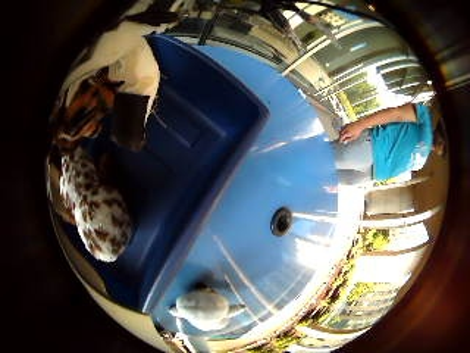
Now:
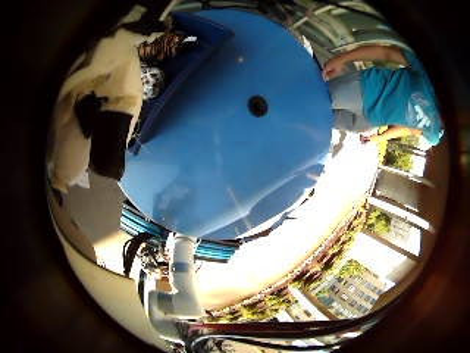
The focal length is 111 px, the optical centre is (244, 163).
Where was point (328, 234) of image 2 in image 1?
[328, 270]
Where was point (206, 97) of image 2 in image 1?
[211, 233]
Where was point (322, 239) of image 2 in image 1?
[323, 276]
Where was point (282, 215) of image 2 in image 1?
[296, 295]
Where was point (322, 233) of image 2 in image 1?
[322, 271]
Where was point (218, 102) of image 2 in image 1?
[230, 236]
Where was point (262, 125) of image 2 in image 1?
[284, 241]
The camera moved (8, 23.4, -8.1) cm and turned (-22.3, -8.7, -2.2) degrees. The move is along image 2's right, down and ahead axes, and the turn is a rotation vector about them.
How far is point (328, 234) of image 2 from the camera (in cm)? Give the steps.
Same point in image 1: (328, 270)
Lens distortion: too large to triangulate
Depth by eye ≈ 300.0 cm
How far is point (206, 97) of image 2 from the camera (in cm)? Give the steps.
Same point in image 1: (211, 233)
Lens distortion: too large to triangulate
Depth by eye ≈ 28.4 cm
